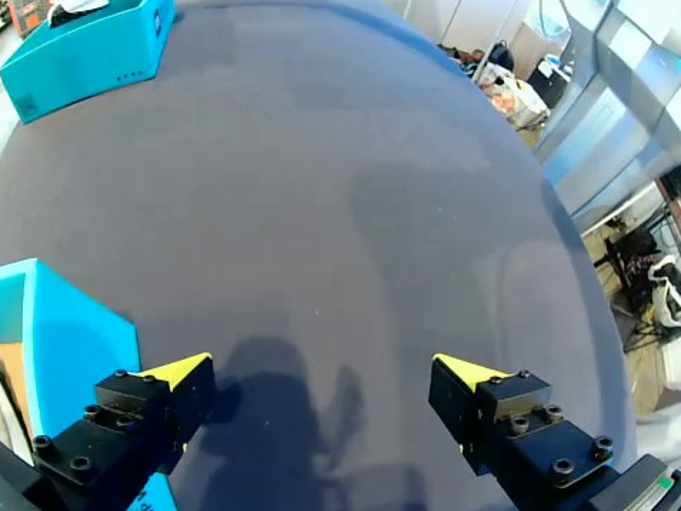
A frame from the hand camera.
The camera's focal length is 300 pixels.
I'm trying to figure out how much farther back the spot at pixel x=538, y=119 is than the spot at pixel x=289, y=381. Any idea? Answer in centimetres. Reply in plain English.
The gap is 161.5 cm.

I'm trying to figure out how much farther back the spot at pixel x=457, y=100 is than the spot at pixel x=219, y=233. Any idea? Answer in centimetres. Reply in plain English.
The gap is 20.7 cm.

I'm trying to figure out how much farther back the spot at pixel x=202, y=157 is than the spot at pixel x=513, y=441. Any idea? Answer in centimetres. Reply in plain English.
The gap is 26.7 cm.

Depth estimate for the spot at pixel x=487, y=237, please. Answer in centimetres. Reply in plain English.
34.9 cm from the camera.

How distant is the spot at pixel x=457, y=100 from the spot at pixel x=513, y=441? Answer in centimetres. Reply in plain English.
Best guess: 58.0 cm.

